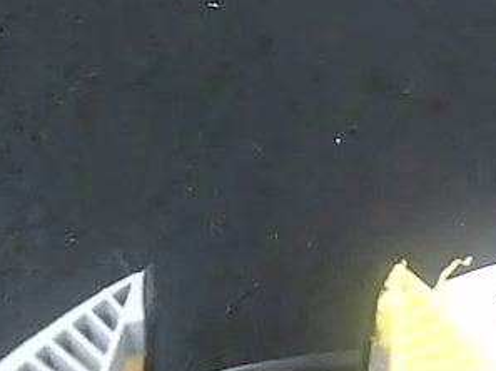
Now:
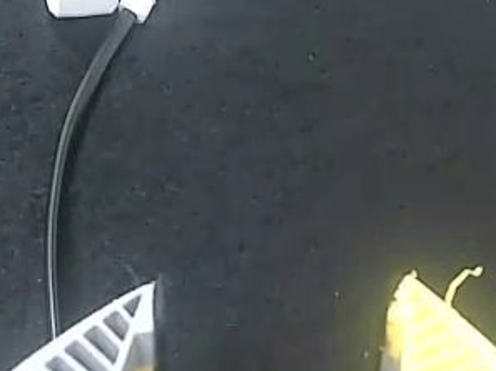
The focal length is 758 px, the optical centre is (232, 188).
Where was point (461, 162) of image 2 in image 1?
[172, 65]
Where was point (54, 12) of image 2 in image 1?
out of view
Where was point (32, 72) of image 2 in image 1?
out of view
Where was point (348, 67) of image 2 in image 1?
[31, 14]
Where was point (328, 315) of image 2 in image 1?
[72, 262]
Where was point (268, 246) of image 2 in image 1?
out of view
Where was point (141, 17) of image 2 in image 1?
out of view
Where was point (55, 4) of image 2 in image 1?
out of view
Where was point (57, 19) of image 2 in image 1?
out of view
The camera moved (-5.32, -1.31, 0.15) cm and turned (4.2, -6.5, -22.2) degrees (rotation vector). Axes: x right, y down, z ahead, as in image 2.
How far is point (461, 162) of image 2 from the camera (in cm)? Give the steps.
In image 1: (172, 65)
Lens distortion: small
With the camera's turn undone = (172, 65) rotated by (-4.2, 6.5, 22.2) degrees = (296, 123)
Shift in x = 296 − 461 = -165 px
Pixels from centre = 296 − 232 = 64 px
Depth = (focal length × move right − pixels from centre × move ahead) / shift = (758 × (-5.32) − 64 × 0.15) / (-165) = (-4032.56 − 9.6) / (-165) = -4042.16 / (-165) = 24.5 cm
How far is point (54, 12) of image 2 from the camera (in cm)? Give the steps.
In image 1: out of view, so can't triangulate
Depth by eye ≈ 22.6 cm
